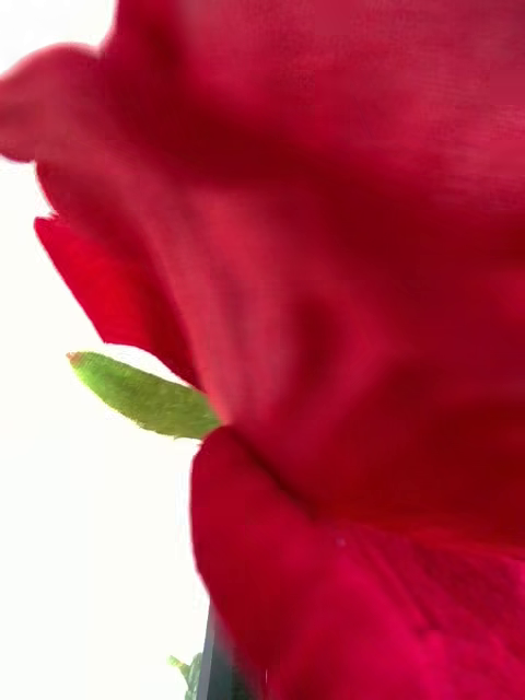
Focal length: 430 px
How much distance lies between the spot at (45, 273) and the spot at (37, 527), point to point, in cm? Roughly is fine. 15 centimeters.
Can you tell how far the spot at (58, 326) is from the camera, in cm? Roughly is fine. 23 centimeters.
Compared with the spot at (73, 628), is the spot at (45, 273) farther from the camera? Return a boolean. False
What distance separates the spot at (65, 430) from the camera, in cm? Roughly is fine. 24 centimeters.
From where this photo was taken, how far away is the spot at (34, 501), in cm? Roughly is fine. 24 centimeters.
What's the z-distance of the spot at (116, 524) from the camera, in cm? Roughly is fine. 27 centimeters.
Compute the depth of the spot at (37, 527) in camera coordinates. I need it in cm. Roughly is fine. 25 centimeters.
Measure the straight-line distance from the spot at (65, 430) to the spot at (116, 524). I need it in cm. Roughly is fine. 7 centimeters.
